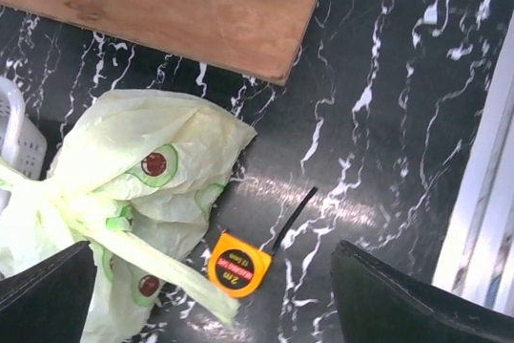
Is the plastic bag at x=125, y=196 positioned to the left or right of the gripper in this frame?
[1] left
[2] right

[1] left

Distance from the jaw tips to the yellow tape measure at x=240, y=263 along the approach axis?
[1] 6.0 cm
[2] 13.1 cm
[3] 2.8 cm
[4] 28.7 cm

[2] 13.1 cm

depth of the plastic bag
[1] 19.5 cm
[2] 34.3 cm

[2] 34.3 cm

can u tell if the yellow tape measure at x=240, y=263 is left or right of gripper
[1] right
[2] left

[1] right

